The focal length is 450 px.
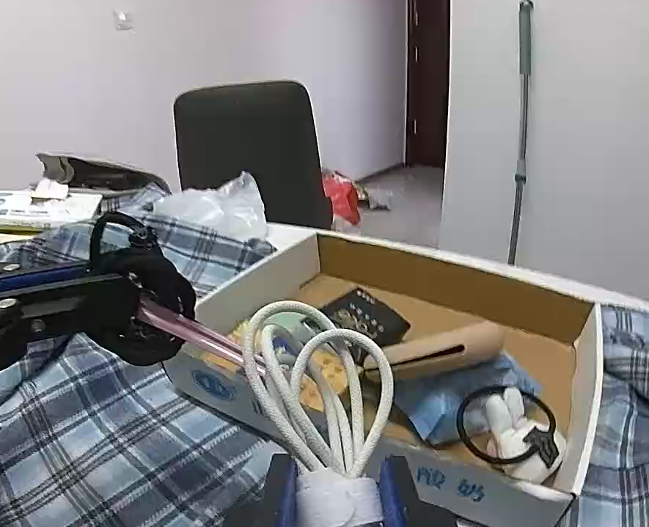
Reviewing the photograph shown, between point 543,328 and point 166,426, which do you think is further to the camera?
point 543,328

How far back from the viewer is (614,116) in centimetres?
103.3

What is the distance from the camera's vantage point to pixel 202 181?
43.79 inches

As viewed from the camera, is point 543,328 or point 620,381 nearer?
point 620,381

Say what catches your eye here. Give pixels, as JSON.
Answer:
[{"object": "coiled white cable", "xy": [334, 419]}, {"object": "cardboard box", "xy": [584, 376]}]

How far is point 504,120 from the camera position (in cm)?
122.3

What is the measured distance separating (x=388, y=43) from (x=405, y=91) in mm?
560

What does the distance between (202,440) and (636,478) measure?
24.5 centimetres

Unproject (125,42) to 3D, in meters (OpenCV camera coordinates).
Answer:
(-0.819, -0.971, 1.614)

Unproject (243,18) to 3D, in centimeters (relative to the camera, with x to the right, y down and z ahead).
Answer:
(-42.6, -134.2, 215.3)

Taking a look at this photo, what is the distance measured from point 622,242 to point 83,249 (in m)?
1.327

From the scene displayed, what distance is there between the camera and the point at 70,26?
1371mm

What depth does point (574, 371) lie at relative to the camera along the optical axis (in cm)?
27.0

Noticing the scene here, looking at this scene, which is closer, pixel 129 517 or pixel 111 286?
pixel 111 286

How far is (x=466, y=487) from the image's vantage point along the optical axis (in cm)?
16.4

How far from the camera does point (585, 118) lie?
1.084 meters

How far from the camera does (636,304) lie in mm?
374

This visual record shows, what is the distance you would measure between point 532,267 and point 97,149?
166.9cm
